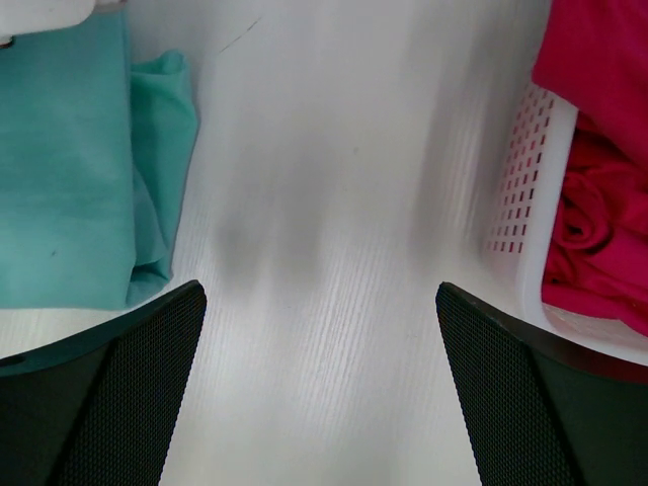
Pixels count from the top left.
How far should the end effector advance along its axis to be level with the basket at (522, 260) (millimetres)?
About 37 mm.
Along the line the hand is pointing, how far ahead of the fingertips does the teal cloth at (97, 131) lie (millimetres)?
Roughly 108 mm.
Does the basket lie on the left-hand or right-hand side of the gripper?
Easy: right.
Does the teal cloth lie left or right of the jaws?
left
